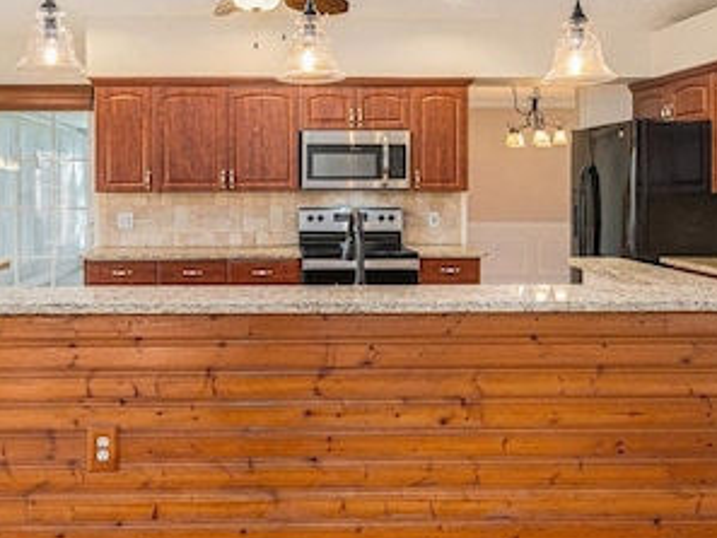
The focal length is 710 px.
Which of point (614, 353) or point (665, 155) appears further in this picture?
point (665, 155)

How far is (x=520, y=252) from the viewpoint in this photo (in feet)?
28.0

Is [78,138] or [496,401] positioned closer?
[496,401]

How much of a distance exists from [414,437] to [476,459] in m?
0.20

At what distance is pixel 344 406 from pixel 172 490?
1.91 feet

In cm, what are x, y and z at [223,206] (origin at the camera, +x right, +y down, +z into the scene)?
(-107, -50, 542)

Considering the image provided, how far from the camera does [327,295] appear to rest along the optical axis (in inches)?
87.7

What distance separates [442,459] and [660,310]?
31.2 inches

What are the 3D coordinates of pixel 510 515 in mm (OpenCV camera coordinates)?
(449, 735, 2349)

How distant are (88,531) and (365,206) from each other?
363cm

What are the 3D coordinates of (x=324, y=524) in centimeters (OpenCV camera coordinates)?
(-12, 77, 229)

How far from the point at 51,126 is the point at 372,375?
14.2 ft

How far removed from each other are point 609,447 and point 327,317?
0.96 meters

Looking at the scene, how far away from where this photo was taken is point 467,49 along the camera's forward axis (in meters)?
5.29

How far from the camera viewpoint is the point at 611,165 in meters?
5.11

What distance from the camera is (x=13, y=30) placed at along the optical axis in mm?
5008

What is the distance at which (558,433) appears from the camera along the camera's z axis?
7.65 ft

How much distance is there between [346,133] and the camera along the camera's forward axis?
5187 mm

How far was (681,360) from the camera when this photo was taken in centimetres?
234

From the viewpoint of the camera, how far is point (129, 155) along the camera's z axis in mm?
5015
